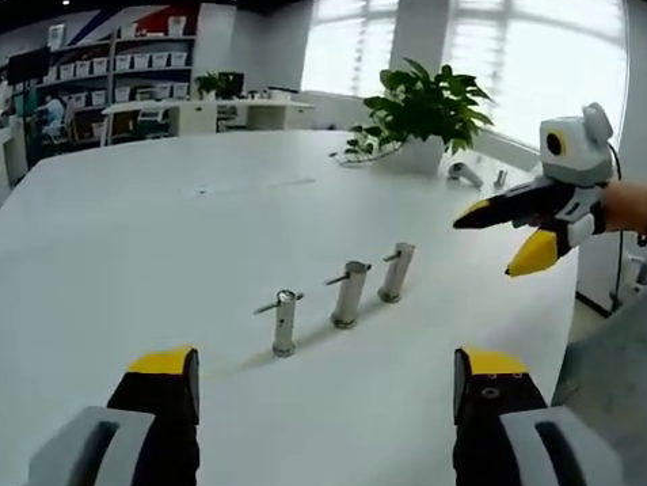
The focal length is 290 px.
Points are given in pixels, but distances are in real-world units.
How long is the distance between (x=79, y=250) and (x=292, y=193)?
39.4 centimetres

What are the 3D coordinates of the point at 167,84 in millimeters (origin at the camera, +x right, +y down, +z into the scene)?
(-2778, -2762, 3963)

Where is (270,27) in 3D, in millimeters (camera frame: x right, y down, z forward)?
(-1039, -4198, 4397)

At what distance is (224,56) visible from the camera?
4.347 meters

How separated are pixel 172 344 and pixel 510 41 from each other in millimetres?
2884

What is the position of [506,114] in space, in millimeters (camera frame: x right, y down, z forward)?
(1568, -1064, 1896)

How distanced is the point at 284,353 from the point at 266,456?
0.305 feet

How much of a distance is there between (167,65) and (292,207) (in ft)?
17.122

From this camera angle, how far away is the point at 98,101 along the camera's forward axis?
3.268 meters

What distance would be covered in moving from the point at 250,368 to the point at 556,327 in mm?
377

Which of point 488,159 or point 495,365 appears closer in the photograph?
point 495,365

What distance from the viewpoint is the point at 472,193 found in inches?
29.82

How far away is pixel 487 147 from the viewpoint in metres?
2.056

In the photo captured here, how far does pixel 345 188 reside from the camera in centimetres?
61.4

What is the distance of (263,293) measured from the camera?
0.953ft

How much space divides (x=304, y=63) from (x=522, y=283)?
4603mm

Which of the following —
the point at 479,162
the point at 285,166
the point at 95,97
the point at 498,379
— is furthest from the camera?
the point at 95,97

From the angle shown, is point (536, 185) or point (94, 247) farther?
point (94, 247)

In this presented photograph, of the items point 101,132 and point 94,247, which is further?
point 101,132

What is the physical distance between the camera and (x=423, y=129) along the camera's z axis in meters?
0.764

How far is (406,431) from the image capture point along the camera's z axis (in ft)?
0.570

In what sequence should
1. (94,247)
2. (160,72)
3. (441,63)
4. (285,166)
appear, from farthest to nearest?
1. (160,72)
2. (441,63)
3. (285,166)
4. (94,247)

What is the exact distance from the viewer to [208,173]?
59.3 centimetres
